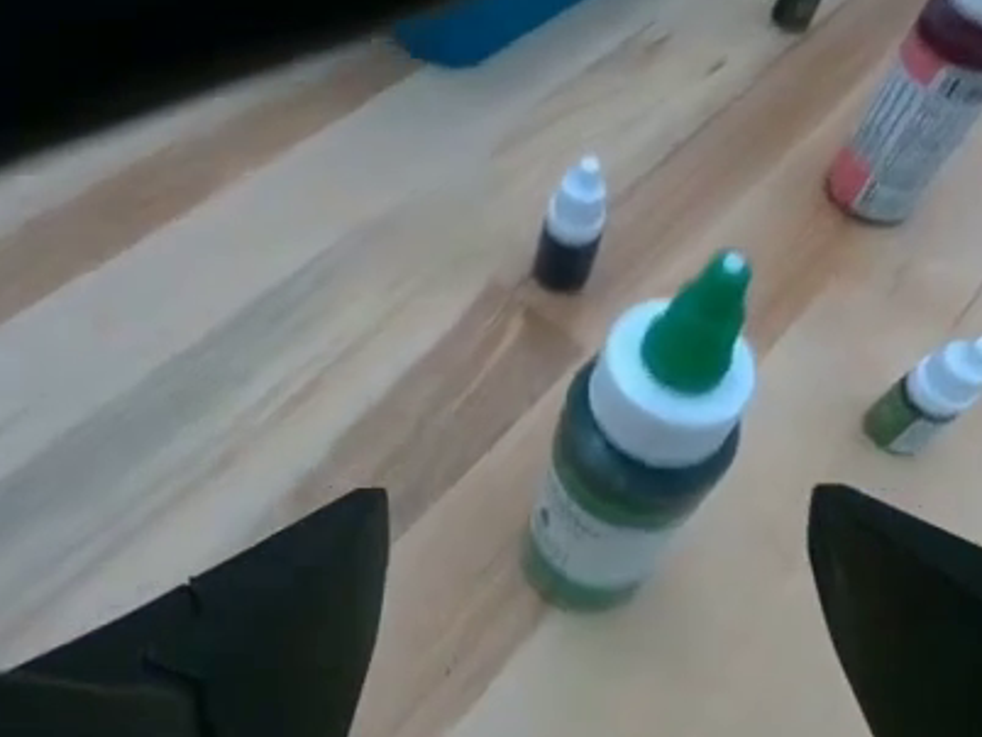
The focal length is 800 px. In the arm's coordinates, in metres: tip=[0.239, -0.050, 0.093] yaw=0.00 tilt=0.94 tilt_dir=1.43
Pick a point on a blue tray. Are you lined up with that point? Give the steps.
Blue tray: at (465, 30)
Going straight down, the gripper lands at: (490, 702)
Error right in the image ≈ -0.021 m
Error up in the image ≈ 0.243 m
Image right, in the arm's axes = (cos(yaw), sin(yaw)) = (cos(0.00), sin(0.00)) = (1.000, 0.000)
Image up, in the arm's axes = (-sin(yaw), cos(yaw)) = (0.000, 1.000)
Move = error right × image right + error up × image up = -0.021 × (1.000, 0.000) + 0.243 × (0.000, 1.000) = (-0.021, 0.243) m
Target = tip + move = (0.239, -0.050) + (-0.021, 0.243) = (0.218, 0.193) m
Length of the move = √((-0.021)² + 0.243²) = 0.244 m
Lined up (within 0.02 m)? 0.244 ≥ 0.02, so no
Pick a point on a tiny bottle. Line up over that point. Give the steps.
Tiny bottle: at (936, 391)
Going straight down, the gripper lands at: (490, 702)
Error right in the image ≈ 0.120 m
Error up in the image ≈ 0.079 m
Image right, in the arm's axes = (cos(yaw), sin(yaw)) = (cos(0.00), sin(0.00)) = (1.000, 0.000)
Image up, in the arm's axes = (-sin(yaw), cos(yaw)) = (0.000, 1.000)
Move = error right × image right + error up × image up = 0.120 × (1.000, 0.000) + 0.079 × (0.000, 1.000) = (0.120, 0.079) m
Target = tip + move = (0.239, -0.050) + (0.120, 0.079) = (0.359, 0.029) m
Length of the move = √(0.120² + 0.079²) = 0.144 m
Already lined up (within 0.02 m)? 0.144 ≥ 0.02, so no
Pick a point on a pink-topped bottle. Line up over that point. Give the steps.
Pink-topped bottle: at (971, 40)
Going straight down, the gripper lands at: (490, 702)
Error right in the image ≈ 0.130 m
Error up in the image ≈ 0.177 m
Image right, in the arm's axes = (cos(yaw), sin(yaw)) = (cos(0.00), sin(0.00)) = (1.000, 0.000)
Image up, in the arm's axes = (-sin(yaw), cos(yaw)) = (0.000, 1.000)
Move = error right × image right + error up × image up = 0.130 × (1.000, 0.000) + 0.177 × (0.000, 1.000) = (0.130, 0.177) m
Target = tip + move = (0.239, -0.050) + (0.130, 0.177) = (0.369, 0.127) m
Length of the move = √(0.130² + 0.177²) = 0.220 m
Already lined up (within 0.02 m)? 0.220 ≥ 0.02, so no
